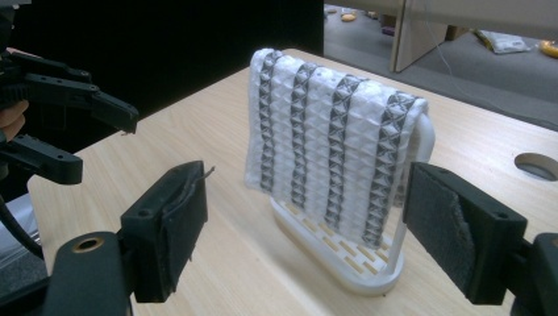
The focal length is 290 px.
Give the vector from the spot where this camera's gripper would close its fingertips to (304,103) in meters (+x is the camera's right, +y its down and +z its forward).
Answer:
(0.010, -0.045, 0.091)

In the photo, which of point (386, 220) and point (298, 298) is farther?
point (298, 298)

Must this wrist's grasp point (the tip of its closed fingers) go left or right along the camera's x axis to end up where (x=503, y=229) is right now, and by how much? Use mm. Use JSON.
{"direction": "right", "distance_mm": 42}

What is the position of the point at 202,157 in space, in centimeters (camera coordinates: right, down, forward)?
(-12.0, -0.1, 44.8)

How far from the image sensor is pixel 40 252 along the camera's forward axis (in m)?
0.377

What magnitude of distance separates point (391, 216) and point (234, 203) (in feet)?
0.627

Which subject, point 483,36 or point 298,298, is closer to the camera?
point 298,298

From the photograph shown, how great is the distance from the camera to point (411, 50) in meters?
1.643

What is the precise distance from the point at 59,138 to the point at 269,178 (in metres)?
0.942

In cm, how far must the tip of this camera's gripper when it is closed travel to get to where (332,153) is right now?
9.9

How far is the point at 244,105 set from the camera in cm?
54.0

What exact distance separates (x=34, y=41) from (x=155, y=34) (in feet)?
1.173

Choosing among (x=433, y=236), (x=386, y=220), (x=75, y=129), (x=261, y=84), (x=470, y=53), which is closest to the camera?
(x=433, y=236)

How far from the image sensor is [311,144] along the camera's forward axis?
21.8cm

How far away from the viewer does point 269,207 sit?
1.182ft

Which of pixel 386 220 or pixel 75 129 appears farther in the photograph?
pixel 75 129

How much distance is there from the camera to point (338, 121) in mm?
185

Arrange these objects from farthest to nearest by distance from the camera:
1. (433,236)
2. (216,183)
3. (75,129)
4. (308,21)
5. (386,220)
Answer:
1. (308,21)
2. (75,129)
3. (216,183)
4. (386,220)
5. (433,236)

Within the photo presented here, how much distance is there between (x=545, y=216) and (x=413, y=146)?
0.843 ft

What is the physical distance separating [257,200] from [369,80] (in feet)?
0.776

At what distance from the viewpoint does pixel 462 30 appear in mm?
1859

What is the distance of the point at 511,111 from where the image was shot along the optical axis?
1305mm

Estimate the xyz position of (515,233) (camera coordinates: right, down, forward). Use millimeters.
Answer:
(54, 17, 64)

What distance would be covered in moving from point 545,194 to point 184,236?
1.338ft

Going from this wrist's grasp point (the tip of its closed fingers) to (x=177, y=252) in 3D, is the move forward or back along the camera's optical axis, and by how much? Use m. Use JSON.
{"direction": "back", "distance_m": 0.040}

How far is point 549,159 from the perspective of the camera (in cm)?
35.8

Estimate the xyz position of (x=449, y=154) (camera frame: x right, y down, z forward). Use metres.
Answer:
(0.231, -0.004, 0.384)
